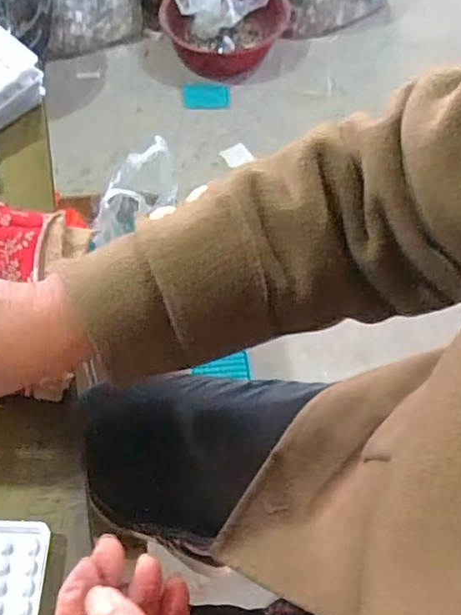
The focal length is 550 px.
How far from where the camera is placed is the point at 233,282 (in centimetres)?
29.8

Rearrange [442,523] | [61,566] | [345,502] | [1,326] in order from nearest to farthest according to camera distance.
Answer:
[442,523] → [1,326] → [61,566] → [345,502]

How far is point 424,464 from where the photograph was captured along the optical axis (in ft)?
0.762

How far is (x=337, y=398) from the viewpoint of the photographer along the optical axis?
0.466 m

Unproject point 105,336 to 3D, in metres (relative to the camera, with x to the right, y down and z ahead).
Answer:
(-0.066, 0.016, 0.286)

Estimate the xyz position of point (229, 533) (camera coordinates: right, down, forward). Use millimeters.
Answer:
(-1, 169, 392)

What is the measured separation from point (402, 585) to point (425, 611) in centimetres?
1.5

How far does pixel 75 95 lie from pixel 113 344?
159.8 cm

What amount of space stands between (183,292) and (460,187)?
0.132 metres

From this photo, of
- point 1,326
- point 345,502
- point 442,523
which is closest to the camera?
point 442,523

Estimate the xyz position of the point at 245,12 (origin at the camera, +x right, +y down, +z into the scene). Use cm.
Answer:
(2.0, -78.2, 174.2)

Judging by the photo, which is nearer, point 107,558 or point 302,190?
point 107,558

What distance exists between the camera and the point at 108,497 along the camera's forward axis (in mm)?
472

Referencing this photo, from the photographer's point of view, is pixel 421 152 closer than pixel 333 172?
Yes

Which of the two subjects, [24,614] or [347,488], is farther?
[347,488]

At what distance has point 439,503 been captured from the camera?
222mm

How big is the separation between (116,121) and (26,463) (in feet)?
4.819

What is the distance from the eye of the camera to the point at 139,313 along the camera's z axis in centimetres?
28.8

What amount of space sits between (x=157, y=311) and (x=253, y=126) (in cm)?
145.3

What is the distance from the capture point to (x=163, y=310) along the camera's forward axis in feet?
0.958

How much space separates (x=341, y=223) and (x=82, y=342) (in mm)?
150

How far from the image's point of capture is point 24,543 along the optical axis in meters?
0.293

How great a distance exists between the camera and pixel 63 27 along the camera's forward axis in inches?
66.23
